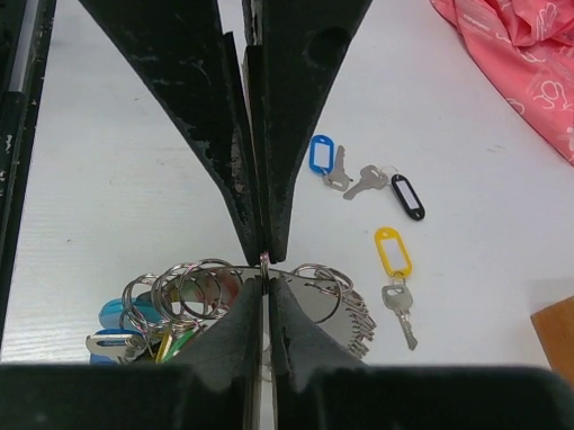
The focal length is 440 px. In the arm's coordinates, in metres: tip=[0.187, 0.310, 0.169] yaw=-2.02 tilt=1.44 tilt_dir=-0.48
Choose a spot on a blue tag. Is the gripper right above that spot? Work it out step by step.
Blue tag: at (322, 154)
Going straight down, the gripper lands at: (266, 286)
Error right in the image ≈ 0.089 m
Error up in the image ≈ 0.211 m
Image right, in the arm's axes = (cos(yaw), sin(yaw)) = (cos(-2.02), sin(-2.02)) = (-0.434, -0.901)
Image up, in the arm's axes = (-sin(yaw), cos(yaw)) = (0.901, -0.434)
Move = error right × image right + error up × image up = 0.089 × (-0.434, -0.901) + 0.211 × (0.901, -0.434) = (0.151, -0.172) m
New position = tip + move = (0.187, 0.310) + (0.151, -0.172) = (0.338, 0.138) m
Distance to move = √(0.151² + (-0.172)²) = 0.229 m
Lined up (within 0.02 m)? 0.229 ≥ 0.02, so no
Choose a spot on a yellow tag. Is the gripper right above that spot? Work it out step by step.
Yellow tag: at (393, 252)
Going straight down, the gripper lands at: (266, 286)
Error right in the image ≈ 0.146 m
Error up in the image ≈ 0.116 m
Image right, in the arm's axes = (cos(yaw), sin(yaw)) = (cos(-2.02), sin(-2.02)) = (-0.434, -0.901)
Image up, in the arm's axes = (-sin(yaw), cos(yaw)) = (0.901, -0.434)
Move = error right × image right + error up × image up = 0.146 × (-0.434, -0.901) + 0.116 × (0.901, -0.434) = (0.041, -0.182) m
New position = tip + move = (0.187, 0.310) + (0.041, -0.182) = (0.228, 0.128) m
Distance to move = √(0.041² + (-0.182)²) = 0.187 m
Lined up (within 0.02 m)? 0.187 ≥ 0.02, so no
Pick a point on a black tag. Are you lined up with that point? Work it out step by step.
Black tag: at (407, 196)
Going straight down, the gripper lands at: (266, 286)
Error right in the image ≈ 0.168 m
Error up in the image ≈ 0.174 m
Image right, in the arm's axes = (cos(yaw), sin(yaw)) = (cos(-2.02), sin(-2.02)) = (-0.434, -0.901)
Image up, in the arm's axes = (-sin(yaw), cos(yaw)) = (0.901, -0.434)
Move = error right × image right + error up × image up = 0.168 × (-0.434, -0.901) + 0.174 × (0.901, -0.434) = (0.084, -0.227) m
New position = tip + move = (0.187, 0.310) + (0.084, -0.227) = (0.271, 0.083) m
Distance to move = √(0.084² + (-0.227)²) = 0.242 m
Lined up (within 0.02 m)? 0.242 ≥ 0.02, so no
